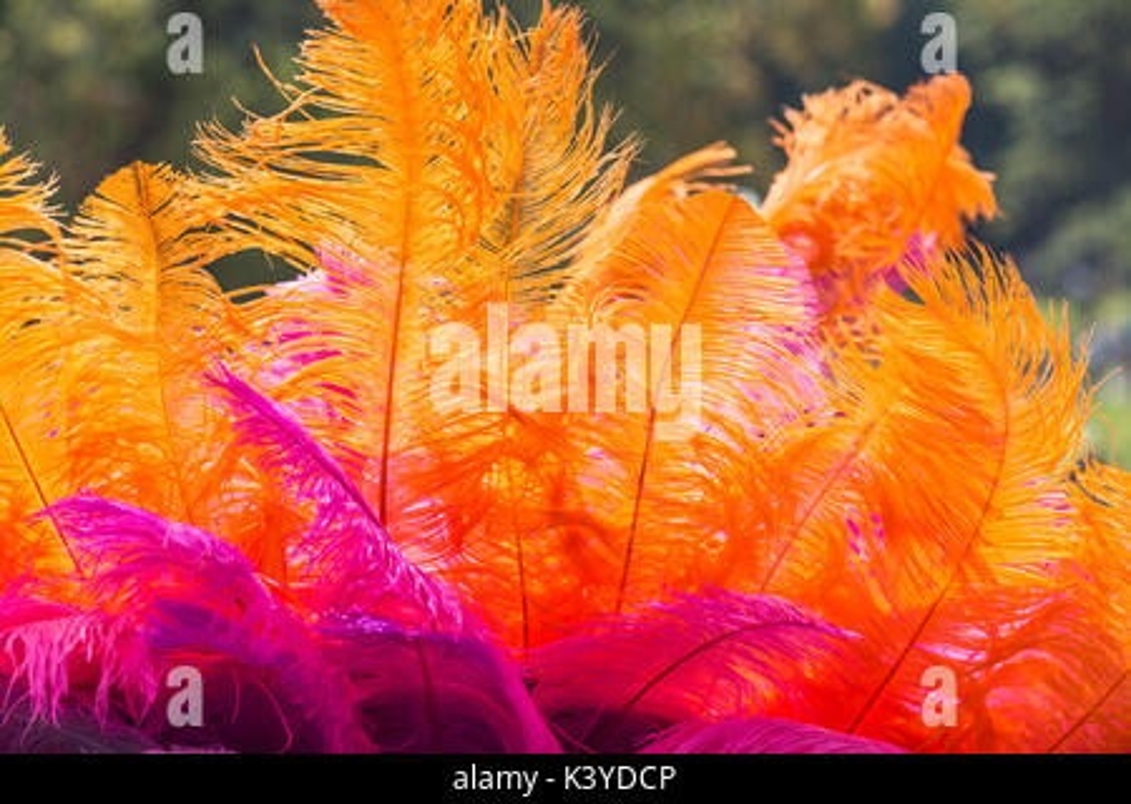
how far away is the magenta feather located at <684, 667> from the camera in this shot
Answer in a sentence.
The magenta feather located at <684, 667> is at a depth of 1.31 m.
